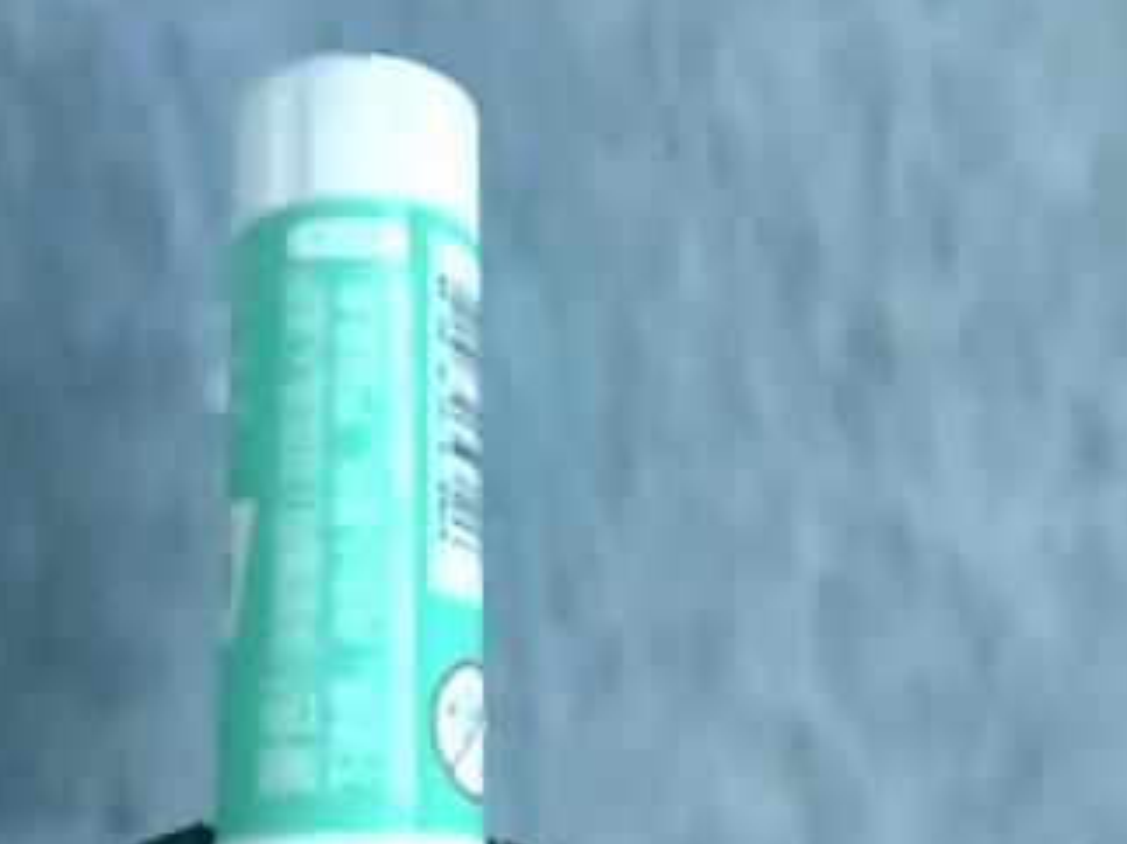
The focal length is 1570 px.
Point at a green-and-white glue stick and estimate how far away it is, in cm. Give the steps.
Location: (351, 835)
Edge pixels: (225, 612), (481, 616)
Span in the image = √((481 − 225)² + (616 − 612)²) = 256 px
True span ≈ 2.0 cm
Depth = focal length × true span ÷ span in the image = 1570 × 2.0 ÷ 256 = 12.3 cm
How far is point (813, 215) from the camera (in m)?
0.175
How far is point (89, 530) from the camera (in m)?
0.162
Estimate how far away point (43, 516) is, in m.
0.161
